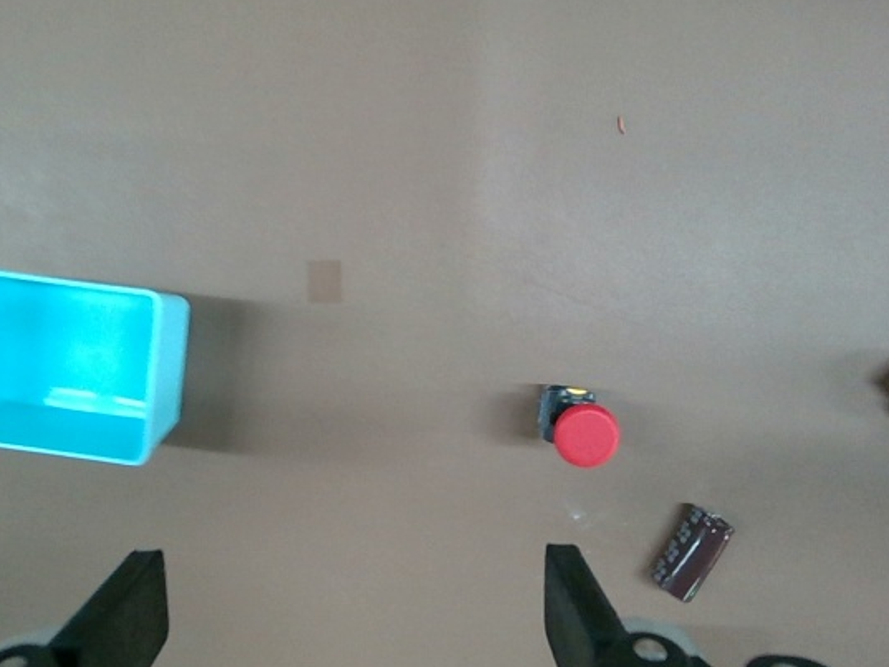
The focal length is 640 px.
how far sideways is the red button from the tool tip
120 mm right.
The red button: how far in front of the fingers, along the direction the hand points?
209 mm.
